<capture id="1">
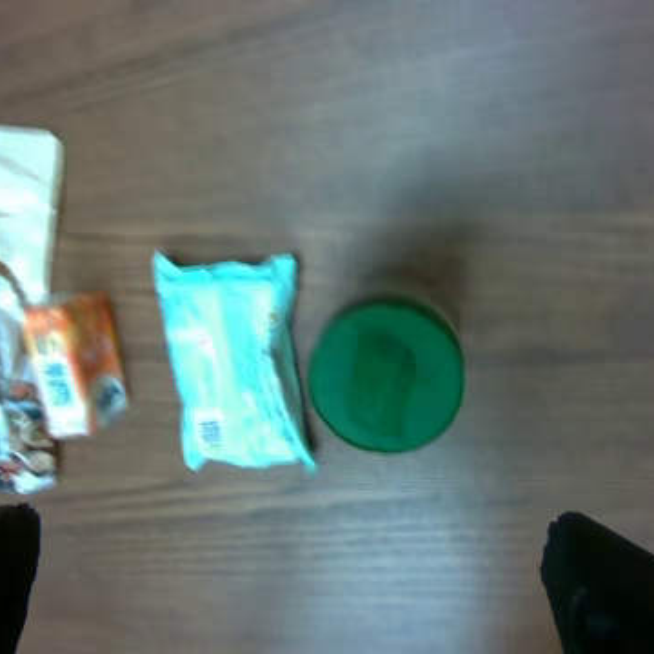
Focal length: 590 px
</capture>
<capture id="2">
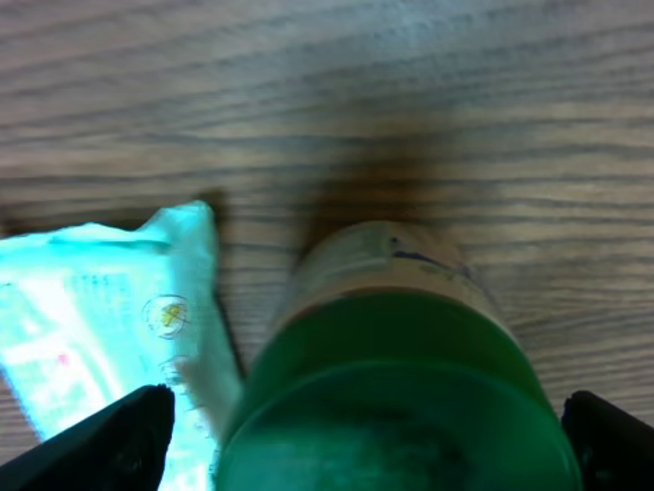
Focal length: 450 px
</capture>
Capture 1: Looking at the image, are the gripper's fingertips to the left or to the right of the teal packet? right
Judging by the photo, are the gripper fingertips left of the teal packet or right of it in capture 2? right
